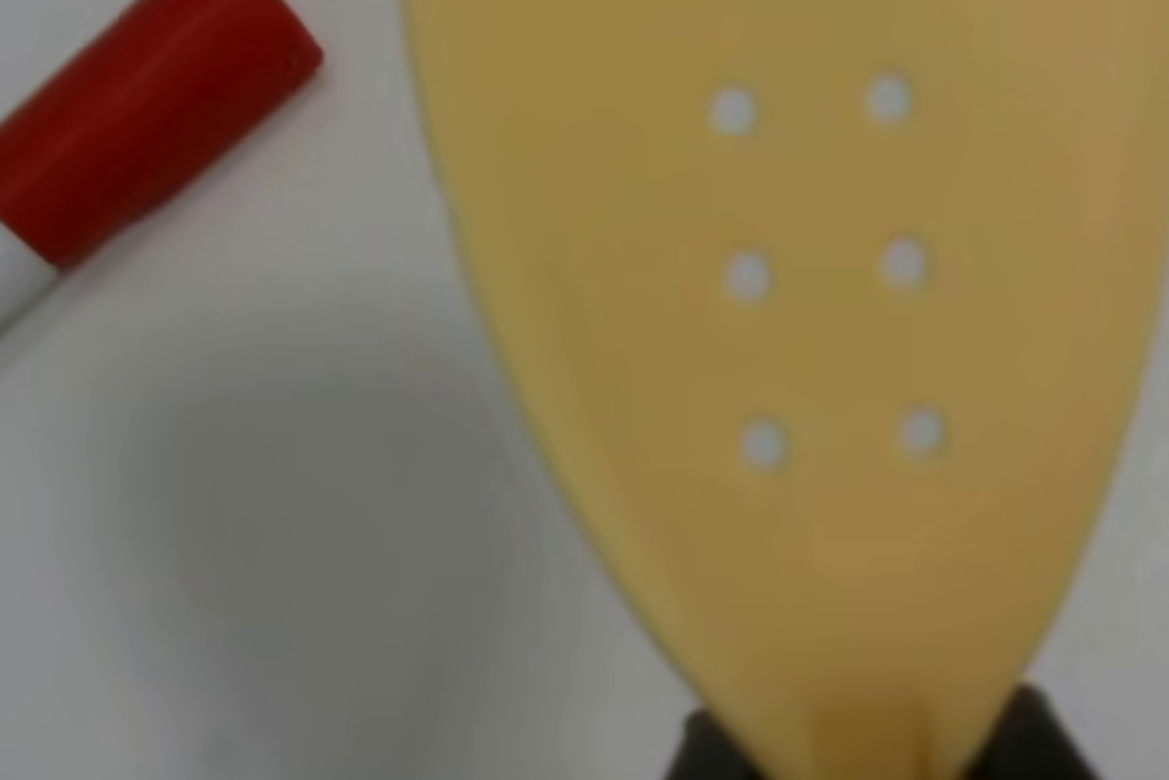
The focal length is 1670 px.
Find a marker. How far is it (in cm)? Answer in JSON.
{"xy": [108, 136], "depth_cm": 17.4}
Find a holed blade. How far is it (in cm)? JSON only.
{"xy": [811, 188], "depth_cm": 9.3}
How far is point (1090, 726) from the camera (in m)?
0.172
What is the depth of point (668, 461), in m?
0.093
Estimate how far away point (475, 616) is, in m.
0.177
